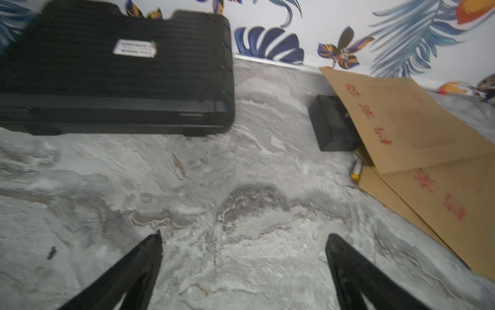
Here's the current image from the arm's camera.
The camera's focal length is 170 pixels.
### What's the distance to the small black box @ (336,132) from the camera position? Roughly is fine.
320 millimetres

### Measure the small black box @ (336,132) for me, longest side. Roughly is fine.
111 millimetres

